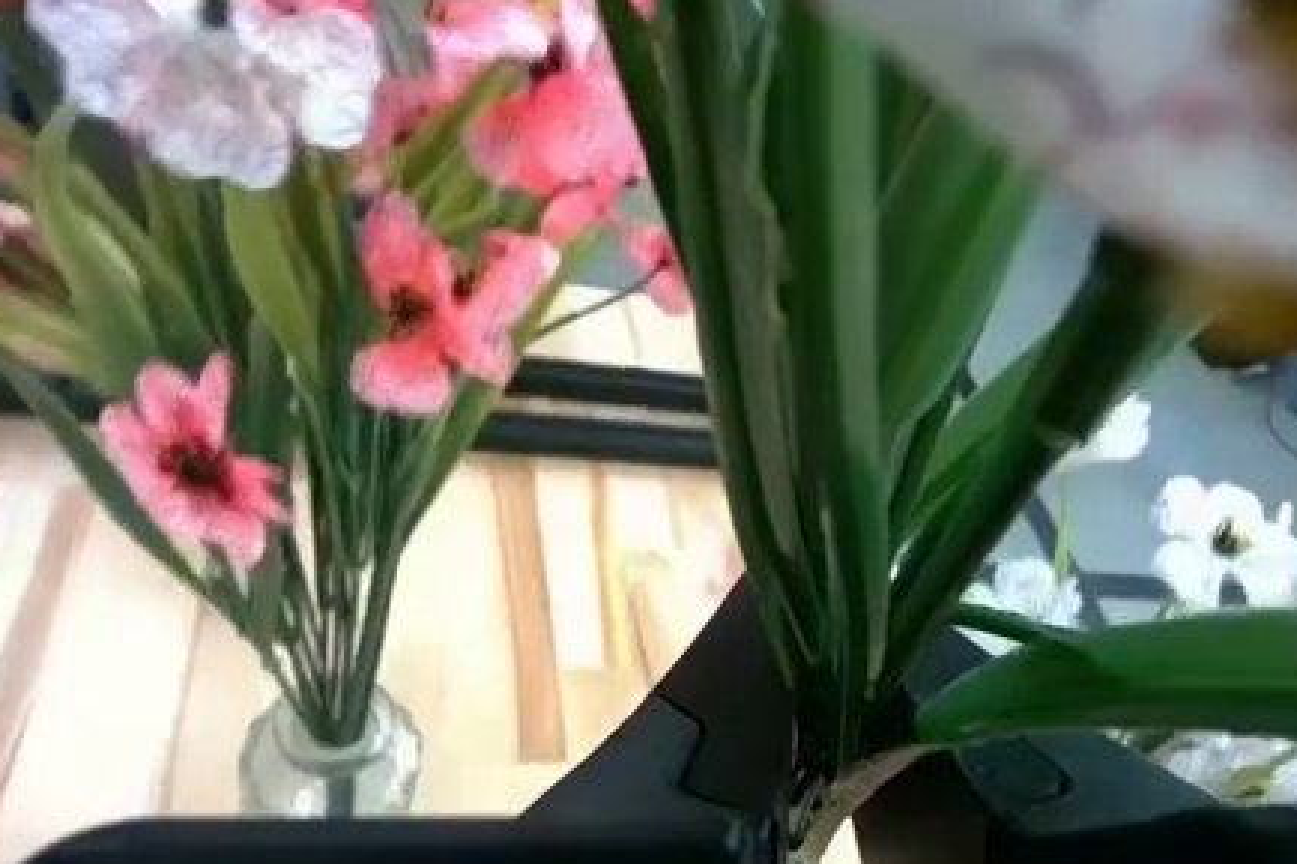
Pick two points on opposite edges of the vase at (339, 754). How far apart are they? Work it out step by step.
Real size ~ 5.3 cm
Opposite edges: (241, 761), (420, 749)
Size in pixels = sqrt((420 - 241)**2 + (761 - 749)**2) = 179 px
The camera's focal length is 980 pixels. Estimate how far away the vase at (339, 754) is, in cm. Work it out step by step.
Depth = focal length * real size / size in pixels = 980 * 5.3 / 179 = 29.0 cm
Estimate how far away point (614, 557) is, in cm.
55.2
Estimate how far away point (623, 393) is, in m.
0.642
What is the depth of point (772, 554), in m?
0.076
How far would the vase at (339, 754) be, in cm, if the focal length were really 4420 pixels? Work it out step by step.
Depth = focal length * real size / size in pixels = 4420 * 5.3 / 179 = 130.9 cm
